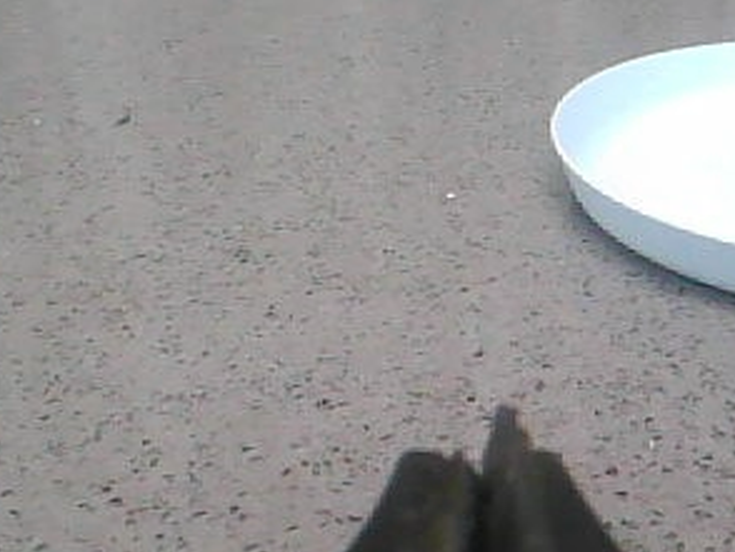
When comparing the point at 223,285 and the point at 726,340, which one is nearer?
the point at 726,340

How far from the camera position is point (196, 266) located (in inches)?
13.40

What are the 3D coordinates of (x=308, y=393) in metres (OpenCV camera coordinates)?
(-0.013, 0.027, 0.280)

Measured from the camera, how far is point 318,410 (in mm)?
274

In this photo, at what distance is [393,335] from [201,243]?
7.8 centimetres

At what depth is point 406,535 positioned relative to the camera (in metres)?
0.101

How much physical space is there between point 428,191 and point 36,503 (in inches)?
6.71

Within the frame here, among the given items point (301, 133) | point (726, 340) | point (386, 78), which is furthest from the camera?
point (386, 78)

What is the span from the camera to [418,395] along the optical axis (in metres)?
0.277

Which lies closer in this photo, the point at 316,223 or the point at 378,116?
the point at 316,223

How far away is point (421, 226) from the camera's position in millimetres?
357

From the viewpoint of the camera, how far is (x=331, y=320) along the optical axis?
1.017 feet

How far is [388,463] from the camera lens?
0.264 m

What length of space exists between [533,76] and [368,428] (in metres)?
0.248

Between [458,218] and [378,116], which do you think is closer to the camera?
[458,218]

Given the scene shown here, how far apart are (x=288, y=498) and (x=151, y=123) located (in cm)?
22.7

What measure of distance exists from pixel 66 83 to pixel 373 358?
0.805ft

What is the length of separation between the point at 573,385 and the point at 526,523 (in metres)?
0.180

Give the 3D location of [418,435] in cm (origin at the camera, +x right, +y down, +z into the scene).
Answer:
(1.1, 3.4, 26.3)

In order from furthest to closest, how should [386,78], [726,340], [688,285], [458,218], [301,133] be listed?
[386,78]
[301,133]
[458,218]
[688,285]
[726,340]

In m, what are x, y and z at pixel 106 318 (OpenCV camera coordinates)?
(-0.065, 0.011, 0.317)

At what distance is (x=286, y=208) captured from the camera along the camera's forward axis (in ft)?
1.220

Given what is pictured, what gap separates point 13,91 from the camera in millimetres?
482
